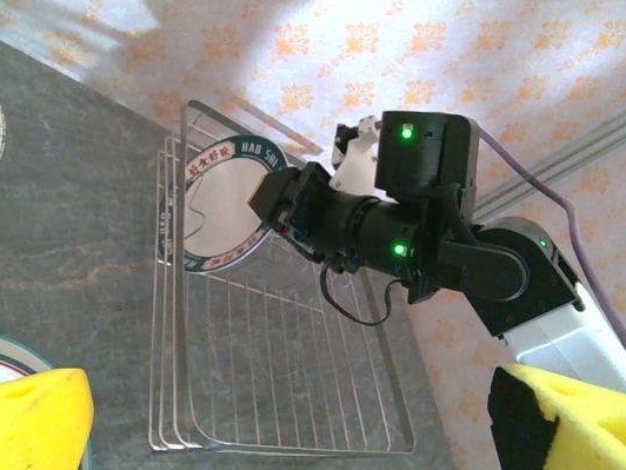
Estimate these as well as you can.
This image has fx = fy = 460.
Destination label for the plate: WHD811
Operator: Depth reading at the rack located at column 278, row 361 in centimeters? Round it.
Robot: 61 centimeters
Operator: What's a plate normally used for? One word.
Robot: Eating
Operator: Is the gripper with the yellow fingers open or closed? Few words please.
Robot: Open, fingers spread apart
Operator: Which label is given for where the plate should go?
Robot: The plate should go to WHD811.
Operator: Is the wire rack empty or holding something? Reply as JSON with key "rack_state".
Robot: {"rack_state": "holding something"}
